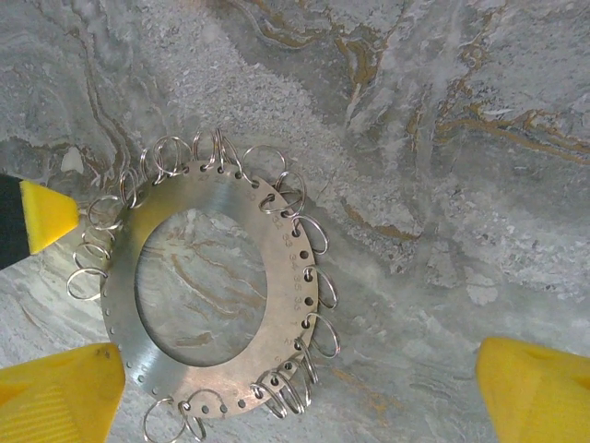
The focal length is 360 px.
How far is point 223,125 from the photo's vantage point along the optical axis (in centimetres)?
20.2

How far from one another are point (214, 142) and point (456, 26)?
0.132 meters

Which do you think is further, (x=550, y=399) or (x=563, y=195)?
(x=563, y=195)

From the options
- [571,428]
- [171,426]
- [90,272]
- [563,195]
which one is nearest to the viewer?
[571,428]

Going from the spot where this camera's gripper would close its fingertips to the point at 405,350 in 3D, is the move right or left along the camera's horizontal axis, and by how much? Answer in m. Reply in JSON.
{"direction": "right", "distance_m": 0.048}

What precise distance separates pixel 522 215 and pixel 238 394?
16.0 centimetres

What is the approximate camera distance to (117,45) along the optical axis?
9.20 inches

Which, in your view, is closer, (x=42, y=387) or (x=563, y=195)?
(x=42, y=387)

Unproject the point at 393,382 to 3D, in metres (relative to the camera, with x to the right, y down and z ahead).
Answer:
(0.044, 0.073, 0.163)

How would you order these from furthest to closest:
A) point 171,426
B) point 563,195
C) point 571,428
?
point 171,426
point 563,195
point 571,428

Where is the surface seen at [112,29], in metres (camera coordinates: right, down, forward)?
(-0.121, -0.128, 0.236)

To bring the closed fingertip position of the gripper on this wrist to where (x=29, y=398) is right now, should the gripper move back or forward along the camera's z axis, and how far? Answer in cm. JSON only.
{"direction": "back", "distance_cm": 2.8}

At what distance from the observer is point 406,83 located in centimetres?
16.9

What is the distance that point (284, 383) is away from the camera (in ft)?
0.588

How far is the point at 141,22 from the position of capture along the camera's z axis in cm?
22.8

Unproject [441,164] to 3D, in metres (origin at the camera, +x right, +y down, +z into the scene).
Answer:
(0.065, -0.026, 0.161)

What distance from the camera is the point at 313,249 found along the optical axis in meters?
0.179

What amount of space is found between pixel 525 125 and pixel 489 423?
0.412 ft

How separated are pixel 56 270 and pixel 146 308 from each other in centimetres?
8.0

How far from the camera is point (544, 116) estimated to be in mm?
148

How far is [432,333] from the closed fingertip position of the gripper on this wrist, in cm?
8.9

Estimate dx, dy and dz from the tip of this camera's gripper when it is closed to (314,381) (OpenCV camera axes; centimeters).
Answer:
(0.8, 4.2, 8.0)

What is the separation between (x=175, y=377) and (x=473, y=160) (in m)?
0.190

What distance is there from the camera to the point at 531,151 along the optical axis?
0.490 ft

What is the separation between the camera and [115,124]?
0.756 ft

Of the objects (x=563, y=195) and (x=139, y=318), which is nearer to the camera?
(x=563, y=195)

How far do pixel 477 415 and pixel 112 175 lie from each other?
236mm
